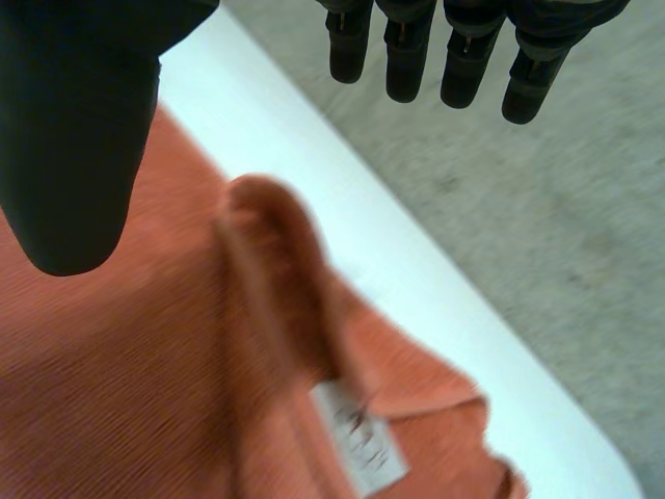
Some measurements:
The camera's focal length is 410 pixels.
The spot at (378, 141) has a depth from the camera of 61.6 cm.
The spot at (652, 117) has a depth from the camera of 46.1 cm.
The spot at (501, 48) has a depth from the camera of 51.6 cm.
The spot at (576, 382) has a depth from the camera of 55.8 cm.
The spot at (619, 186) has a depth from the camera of 48.9 cm.
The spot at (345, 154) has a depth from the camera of 58.6 cm.
